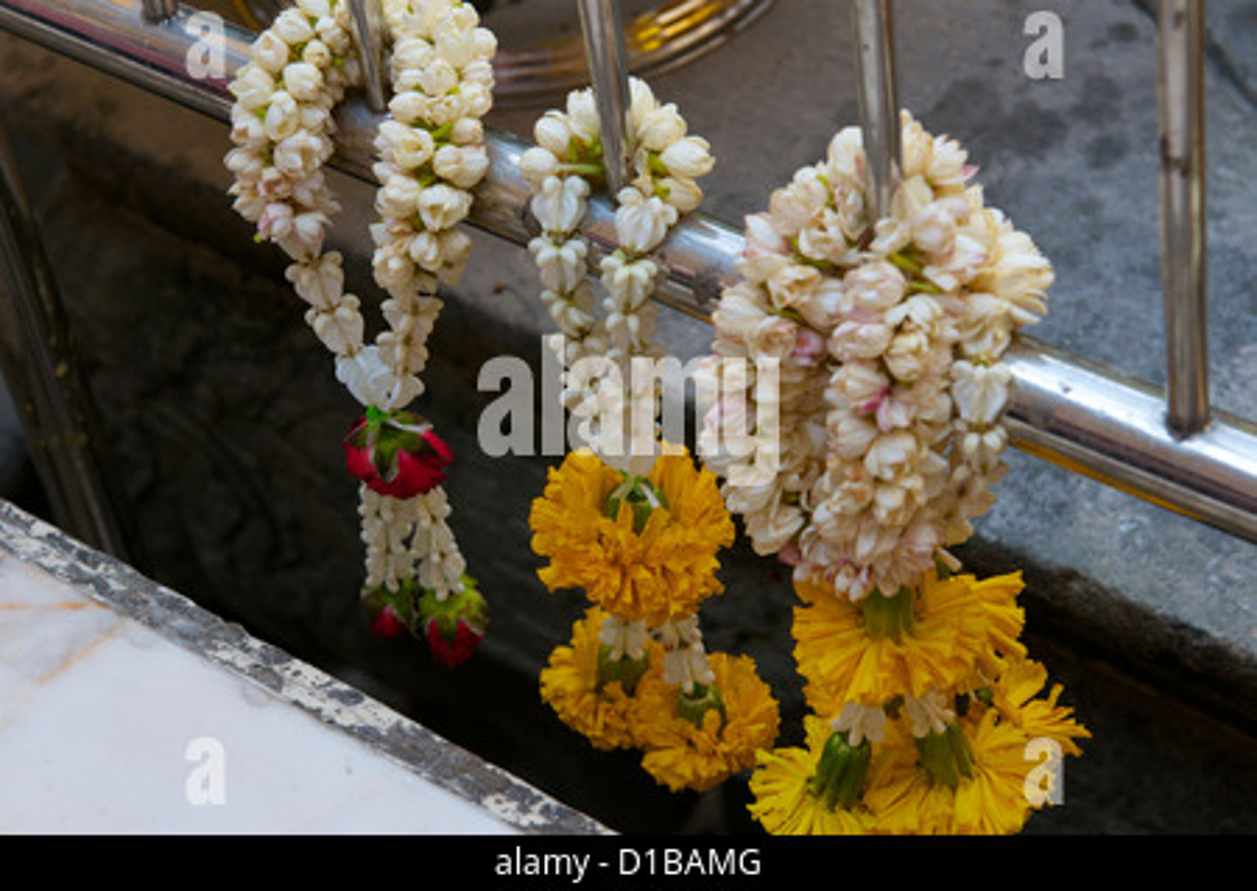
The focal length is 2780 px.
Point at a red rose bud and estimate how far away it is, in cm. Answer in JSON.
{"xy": [395, 453], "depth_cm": 84.0}
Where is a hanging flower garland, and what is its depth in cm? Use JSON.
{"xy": [884, 490], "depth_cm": 67.5}
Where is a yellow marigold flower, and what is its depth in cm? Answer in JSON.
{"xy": [903, 638], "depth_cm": 72.3}
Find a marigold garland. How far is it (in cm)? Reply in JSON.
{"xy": [627, 470], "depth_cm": 77.6}
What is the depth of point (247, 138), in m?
0.773
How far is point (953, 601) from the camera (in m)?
0.731
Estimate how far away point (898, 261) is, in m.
0.666
